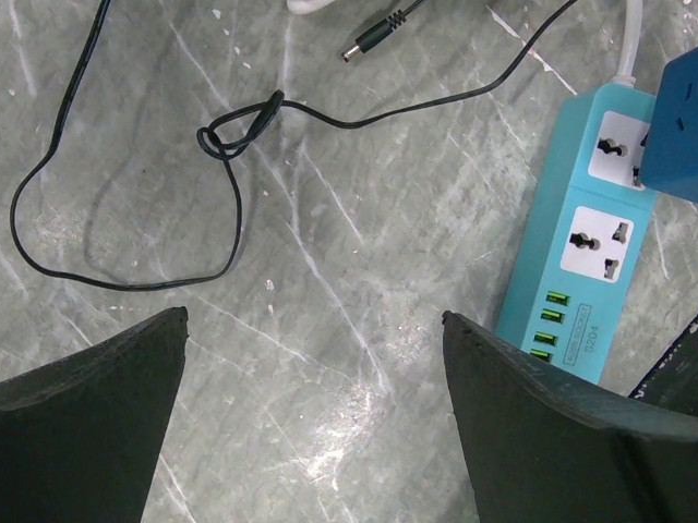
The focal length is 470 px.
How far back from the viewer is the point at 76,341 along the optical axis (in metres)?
0.245

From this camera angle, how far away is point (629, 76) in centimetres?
25.5

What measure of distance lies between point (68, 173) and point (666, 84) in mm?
289

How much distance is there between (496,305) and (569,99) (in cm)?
12.0

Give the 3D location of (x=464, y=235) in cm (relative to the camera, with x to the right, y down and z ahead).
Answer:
(6.5, -1.4, 26.8)

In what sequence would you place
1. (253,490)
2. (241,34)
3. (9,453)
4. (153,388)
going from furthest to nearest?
1. (253,490)
2. (241,34)
3. (153,388)
4. (9,453)

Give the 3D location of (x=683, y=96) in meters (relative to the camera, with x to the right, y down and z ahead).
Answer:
(0.139, -0.069, 0.199)

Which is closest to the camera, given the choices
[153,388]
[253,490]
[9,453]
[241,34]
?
[9,453]

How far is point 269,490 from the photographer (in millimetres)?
266

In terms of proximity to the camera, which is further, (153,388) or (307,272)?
(307,272)

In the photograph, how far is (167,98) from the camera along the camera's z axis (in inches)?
9.50

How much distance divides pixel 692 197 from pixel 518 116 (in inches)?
3.82

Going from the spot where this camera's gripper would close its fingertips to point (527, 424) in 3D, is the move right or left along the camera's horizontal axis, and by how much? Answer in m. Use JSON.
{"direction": "right", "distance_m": 0.043}

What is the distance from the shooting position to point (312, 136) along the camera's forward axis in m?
0.253

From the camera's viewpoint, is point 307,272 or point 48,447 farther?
point 307,272

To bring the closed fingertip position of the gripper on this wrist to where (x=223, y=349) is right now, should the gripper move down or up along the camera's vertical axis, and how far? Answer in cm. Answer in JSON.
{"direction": "down", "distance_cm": 3.0}

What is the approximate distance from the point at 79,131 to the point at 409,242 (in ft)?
0.604

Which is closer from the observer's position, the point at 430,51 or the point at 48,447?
the point at 48,447

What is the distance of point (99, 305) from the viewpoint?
0.245 metres

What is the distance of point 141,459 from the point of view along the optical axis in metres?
0.112

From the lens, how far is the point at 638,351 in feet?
0.946

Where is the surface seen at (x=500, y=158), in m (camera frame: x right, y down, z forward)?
(0.084, -0.058, 0.267)

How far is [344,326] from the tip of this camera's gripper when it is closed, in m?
0.116

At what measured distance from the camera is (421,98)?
259mm

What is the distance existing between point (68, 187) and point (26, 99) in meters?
0.048

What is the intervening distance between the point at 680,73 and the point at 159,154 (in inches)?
9.63

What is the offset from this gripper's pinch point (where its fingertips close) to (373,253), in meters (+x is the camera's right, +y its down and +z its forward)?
(0.025, -0.023, 0.113)
